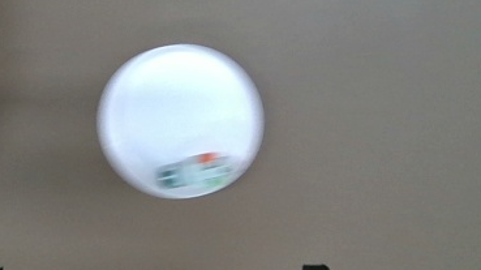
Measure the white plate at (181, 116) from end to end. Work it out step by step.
Real size ~ 20.4 cm
Edge pixels: (97, 121), (263, 121)
Size in the image = 263 - 97 = 166 px
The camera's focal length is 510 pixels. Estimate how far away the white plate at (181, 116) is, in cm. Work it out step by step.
Distance from the camera = focal length * real size / size in the image = 510 * 20.4 / 166 = 62.7 cm
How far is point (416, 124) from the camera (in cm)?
59.1
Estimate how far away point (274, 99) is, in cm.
60.3
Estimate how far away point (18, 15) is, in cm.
61.7
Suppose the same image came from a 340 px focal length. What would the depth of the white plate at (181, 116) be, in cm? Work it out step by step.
Distance from the camera = focal length * real size / size in the image = 340 * 20.4 / 166 = 41.8 cm
